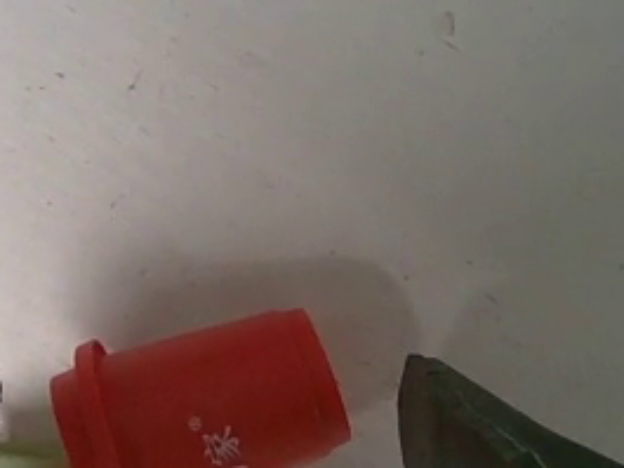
> Between the point at (406, 389) and the point at (41, 130), how far is it?
1. 1.0 inches 2. 1.8 inches 3. 3.2 inches
3
> 20 inches: is the point at (340, 309) farther than that from the camera?
1. No 2. Yes
1
> How far does the camera sit from the point at (620, 443)?
1. 2.3 inches 2. 6.5 inches 3. 3.8 inches 4. 10.9 inches
2
> Find the distance between the point at (41, 130) and the camera.
1. 1.9 inches 2. 6.6 inches 3. 3.5 inches 4. 12.5 inches
2
> How far is the point at (297, 135) from the point at (620, 443)?
1. 1.5 inches 2. 6.0 inches 3. 0.8 inches 4. 3.0 inches
4
> How far away from the viewer does the point at (297, 135) sit?
1. 6.5 inches 2. 13.1 inches
1
> how far between the point at (276, 52) and the point at (100, 445)
1. 6.3 inches 2. 2.9 inches 3. 4.3 inches
2
> From the camera, how far is the point at (100, 445)?
1. 5.4 inches 2. 3.7 inches
1
